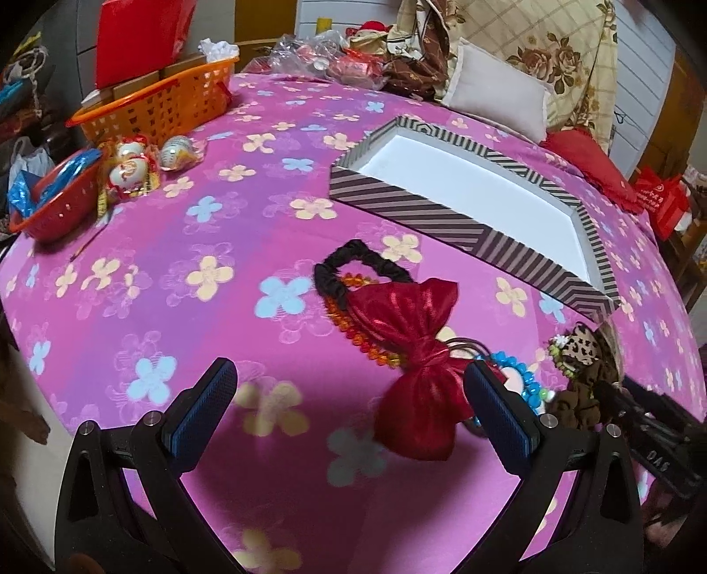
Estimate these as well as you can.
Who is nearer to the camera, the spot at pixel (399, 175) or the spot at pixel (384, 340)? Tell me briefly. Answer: It's the spot at pixel (384, 340).
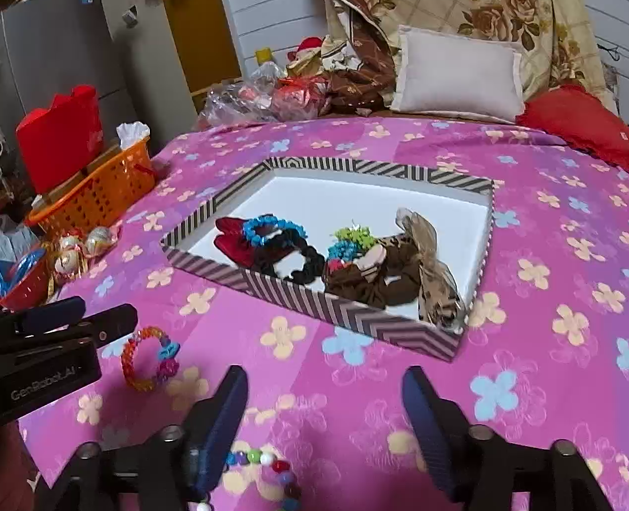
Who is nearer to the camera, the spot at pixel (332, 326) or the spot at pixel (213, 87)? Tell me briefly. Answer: It's the spot at pixel (332, 326).
